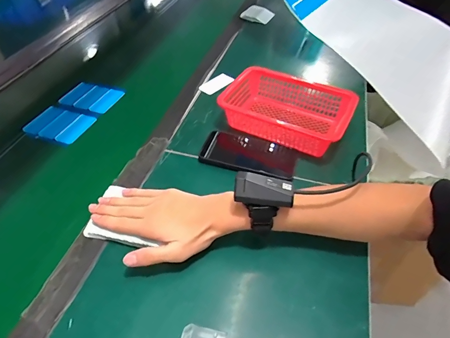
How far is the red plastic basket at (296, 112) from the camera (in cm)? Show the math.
Edge pixels: (226, 87), (347, 128)
Real size ≈ 23.5 cm
Size in the image = √((347 − 226)² + (128 − 87)²) = 128 px
Focal length ≈ 320 px
Depth = focal length × real size ÷ size in the image = 320 × 23.5 ÷ 128 = 58.8 cm
